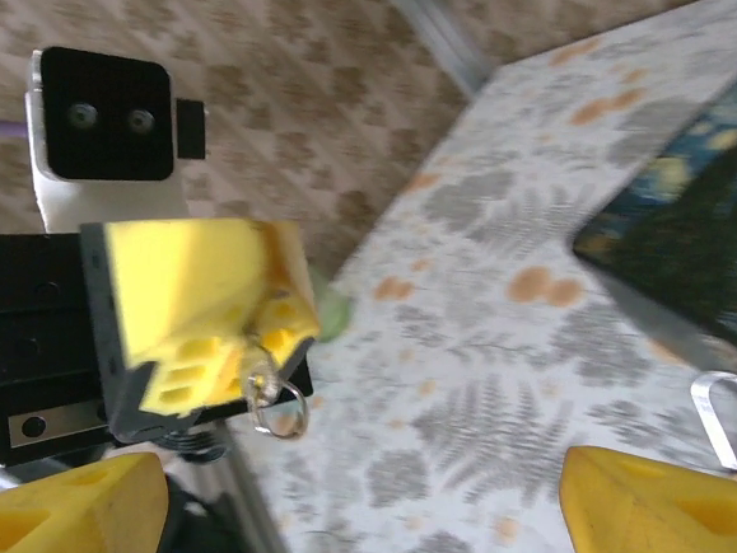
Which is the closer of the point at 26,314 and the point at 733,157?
the point at 26,314

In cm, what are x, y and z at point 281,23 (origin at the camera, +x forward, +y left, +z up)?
(74.1, 13.0, 37.9)

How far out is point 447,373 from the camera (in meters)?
0.449

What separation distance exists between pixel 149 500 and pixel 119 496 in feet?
0.037

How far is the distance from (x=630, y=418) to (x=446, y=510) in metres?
0.143

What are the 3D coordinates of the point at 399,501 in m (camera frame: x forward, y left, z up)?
(0.392, -0.024, -0.179)

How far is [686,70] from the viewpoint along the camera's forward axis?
1.577ft

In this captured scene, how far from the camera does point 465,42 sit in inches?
33.04

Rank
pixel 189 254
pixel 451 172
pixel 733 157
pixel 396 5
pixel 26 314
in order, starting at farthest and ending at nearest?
1. pixel 396 5
2. pixel 451 172
3. pixel 733 157
4. pixel 26 314
5. pixel 189 254

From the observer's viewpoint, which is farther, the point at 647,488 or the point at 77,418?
the point at 77,418

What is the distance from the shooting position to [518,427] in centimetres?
35.9

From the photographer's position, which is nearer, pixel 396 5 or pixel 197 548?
pixel 197 548

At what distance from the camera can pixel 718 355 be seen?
0.228 meters

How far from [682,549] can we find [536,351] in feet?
1.137

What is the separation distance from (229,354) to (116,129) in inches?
3.76

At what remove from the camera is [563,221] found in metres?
0.468

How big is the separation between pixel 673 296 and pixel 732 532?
7.75 inches

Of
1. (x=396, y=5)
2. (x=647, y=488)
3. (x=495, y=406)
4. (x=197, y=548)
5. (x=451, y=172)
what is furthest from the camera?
(x=396, y=5)

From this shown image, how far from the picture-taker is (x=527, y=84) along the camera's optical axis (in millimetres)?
709

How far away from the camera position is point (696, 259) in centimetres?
24.5

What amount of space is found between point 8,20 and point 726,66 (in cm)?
78.6

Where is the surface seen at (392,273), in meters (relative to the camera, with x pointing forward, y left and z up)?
(0.637, -0.031, 0.003)

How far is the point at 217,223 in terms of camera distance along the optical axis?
0.351 ft
